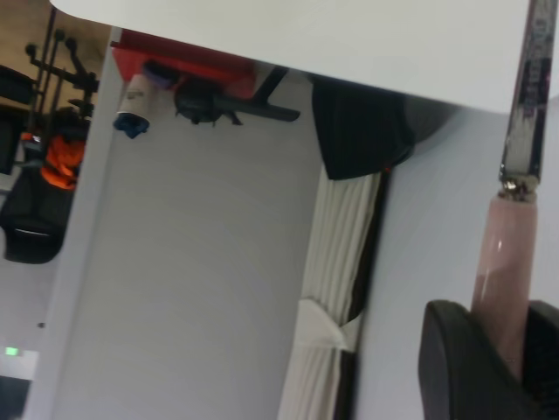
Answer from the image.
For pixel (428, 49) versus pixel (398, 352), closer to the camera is pixel (428, 49).
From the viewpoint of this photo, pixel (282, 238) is 1.66 m away.
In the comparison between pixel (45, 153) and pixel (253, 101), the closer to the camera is pixel (253, 101).
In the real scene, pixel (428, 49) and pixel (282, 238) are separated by 1.11 m, point to point.
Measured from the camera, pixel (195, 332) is 1.59 m away.
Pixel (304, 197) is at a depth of 1.69 m.
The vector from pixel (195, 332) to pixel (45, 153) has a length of 2.48 m.
